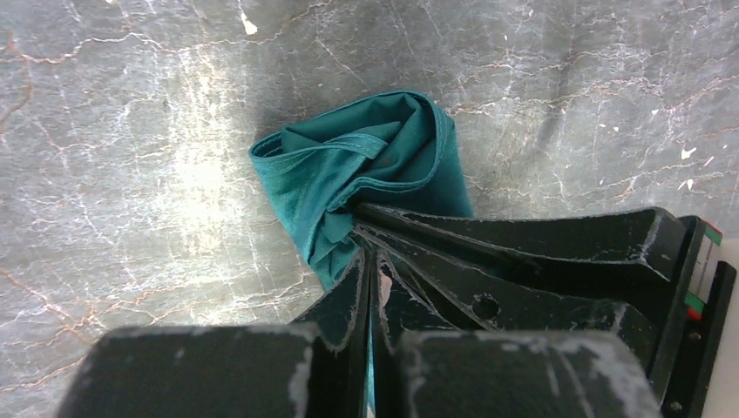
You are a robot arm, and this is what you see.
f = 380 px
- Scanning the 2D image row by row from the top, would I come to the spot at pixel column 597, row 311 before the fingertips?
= no
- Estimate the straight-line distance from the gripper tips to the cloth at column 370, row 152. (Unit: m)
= 0.044
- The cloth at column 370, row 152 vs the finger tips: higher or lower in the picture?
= higher
